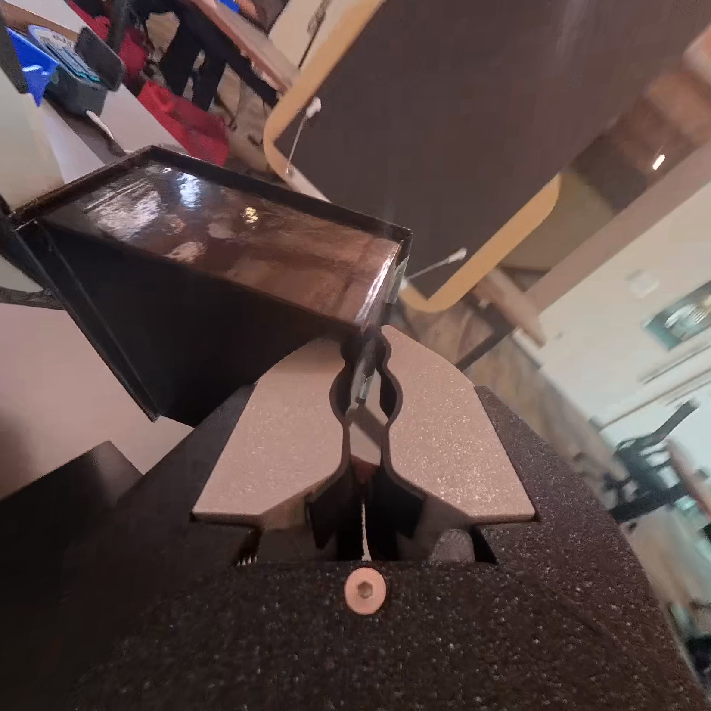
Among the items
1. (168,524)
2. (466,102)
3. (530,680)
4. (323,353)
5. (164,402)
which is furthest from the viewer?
(466,102)

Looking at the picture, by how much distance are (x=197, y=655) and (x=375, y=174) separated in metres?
0.47

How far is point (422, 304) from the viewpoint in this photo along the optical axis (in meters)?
0.46

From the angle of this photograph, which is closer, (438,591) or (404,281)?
(438,591)

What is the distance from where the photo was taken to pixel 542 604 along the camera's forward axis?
48 mm

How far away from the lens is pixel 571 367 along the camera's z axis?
427.6cm

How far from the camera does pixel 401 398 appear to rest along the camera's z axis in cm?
9.2

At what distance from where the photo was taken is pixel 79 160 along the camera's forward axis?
45.8 cm

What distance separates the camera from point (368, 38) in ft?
1.33

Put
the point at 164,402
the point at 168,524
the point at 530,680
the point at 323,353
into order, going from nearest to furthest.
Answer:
the point at 530,680 → the point at 168,524 → the point at 323,353 → the point at 164,402

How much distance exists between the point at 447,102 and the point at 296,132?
18.8 cm

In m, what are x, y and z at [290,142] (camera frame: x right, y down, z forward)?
(-0.081, -0.274, 0.444)

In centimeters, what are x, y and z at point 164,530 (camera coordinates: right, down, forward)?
(-3.3, 3.1, 6.3)

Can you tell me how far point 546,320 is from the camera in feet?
13.87

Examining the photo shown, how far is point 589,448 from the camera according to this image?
356.9 centimetres

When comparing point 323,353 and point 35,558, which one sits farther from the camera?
point 35,558

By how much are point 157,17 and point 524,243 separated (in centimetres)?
448.4

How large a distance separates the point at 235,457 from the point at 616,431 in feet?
18.11

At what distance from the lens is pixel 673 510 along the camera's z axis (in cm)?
399.6

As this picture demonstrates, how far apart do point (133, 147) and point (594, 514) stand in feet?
2.34

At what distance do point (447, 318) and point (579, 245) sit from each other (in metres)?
2.62

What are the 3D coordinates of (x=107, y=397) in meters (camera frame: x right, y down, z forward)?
(-0.204, 0.034, 0.299)
